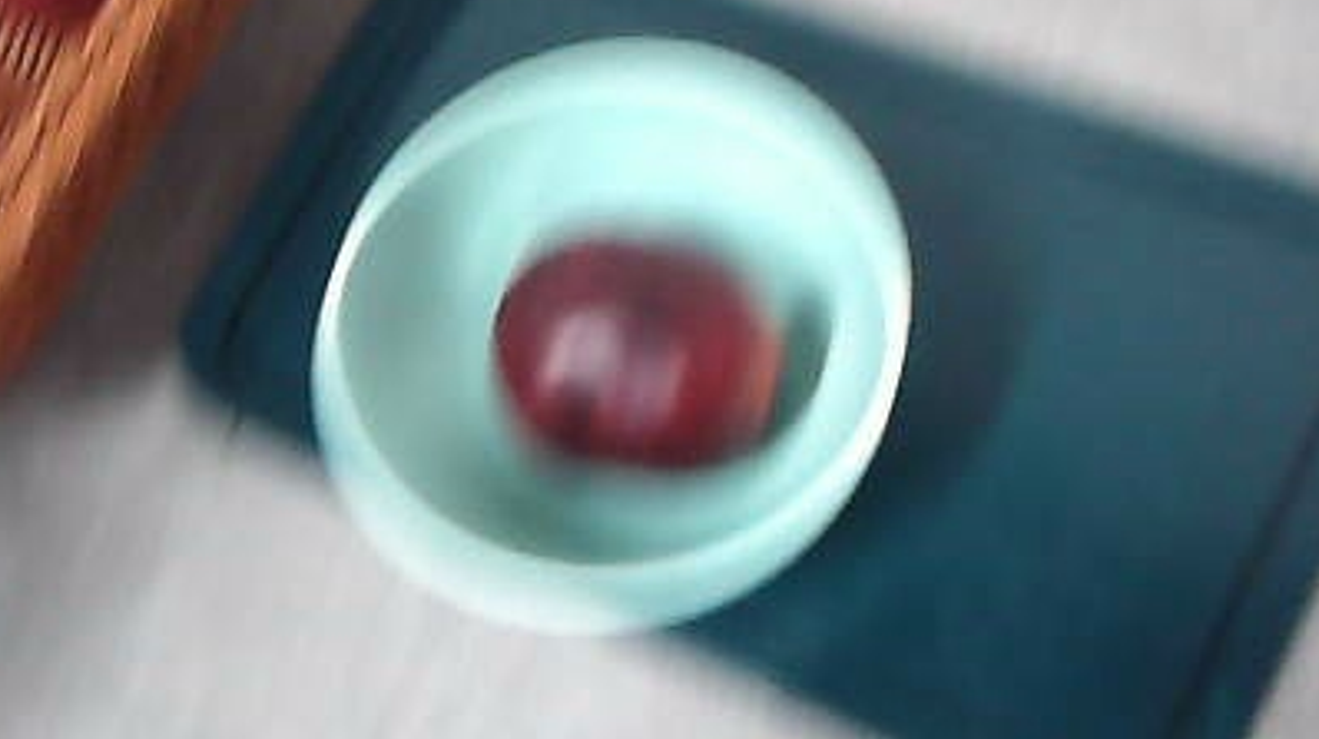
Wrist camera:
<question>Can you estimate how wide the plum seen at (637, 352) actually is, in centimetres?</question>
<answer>About 6.0 centimetres across.</answer>
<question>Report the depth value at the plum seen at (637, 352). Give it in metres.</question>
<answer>Somewhere near 0.295 metres.</answer>
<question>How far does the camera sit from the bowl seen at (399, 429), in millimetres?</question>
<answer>It's roughly 322 millimetres from the lens.</answer>
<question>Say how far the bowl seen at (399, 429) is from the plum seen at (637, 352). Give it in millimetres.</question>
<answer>Around 59 millimetres, point to point.</answer>
